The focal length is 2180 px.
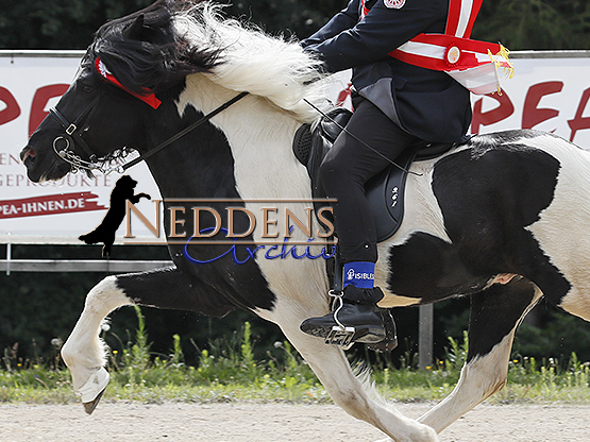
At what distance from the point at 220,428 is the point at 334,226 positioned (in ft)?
13.4

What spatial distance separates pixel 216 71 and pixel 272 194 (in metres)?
0.68

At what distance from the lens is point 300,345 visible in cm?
967

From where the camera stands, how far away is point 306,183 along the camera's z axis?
977cm

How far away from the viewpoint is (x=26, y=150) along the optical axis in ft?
33.2

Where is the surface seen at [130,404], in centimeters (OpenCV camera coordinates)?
(-115, 128, 1530)

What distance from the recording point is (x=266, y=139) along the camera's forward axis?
9925 mm

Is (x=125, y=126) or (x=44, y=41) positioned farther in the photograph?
(x=44, y=41)

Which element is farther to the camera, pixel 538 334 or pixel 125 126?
pixel 538 334

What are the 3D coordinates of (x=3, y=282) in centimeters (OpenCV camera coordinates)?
(-350, 73, 2638)

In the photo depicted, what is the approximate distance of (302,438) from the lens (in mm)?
12571

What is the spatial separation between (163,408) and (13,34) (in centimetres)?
1460

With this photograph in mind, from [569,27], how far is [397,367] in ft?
20.6

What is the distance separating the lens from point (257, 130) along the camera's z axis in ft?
32.7

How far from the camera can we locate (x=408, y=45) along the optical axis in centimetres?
963

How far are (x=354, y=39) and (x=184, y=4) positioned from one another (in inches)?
49.3

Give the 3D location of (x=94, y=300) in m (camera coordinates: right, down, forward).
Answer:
(-0.92, 0.36, 10.08)

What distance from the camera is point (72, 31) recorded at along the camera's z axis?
2873 centimetres

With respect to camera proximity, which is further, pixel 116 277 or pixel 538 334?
pixel 538 334

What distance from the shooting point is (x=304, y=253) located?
31.9ft

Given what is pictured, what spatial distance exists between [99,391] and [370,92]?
6.49ft
